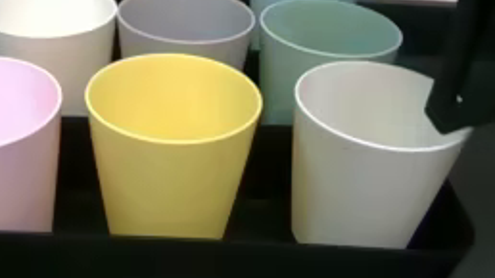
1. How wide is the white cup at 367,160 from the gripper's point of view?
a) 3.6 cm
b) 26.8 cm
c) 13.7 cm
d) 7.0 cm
d)
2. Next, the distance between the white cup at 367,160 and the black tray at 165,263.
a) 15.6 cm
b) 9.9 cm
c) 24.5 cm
b)
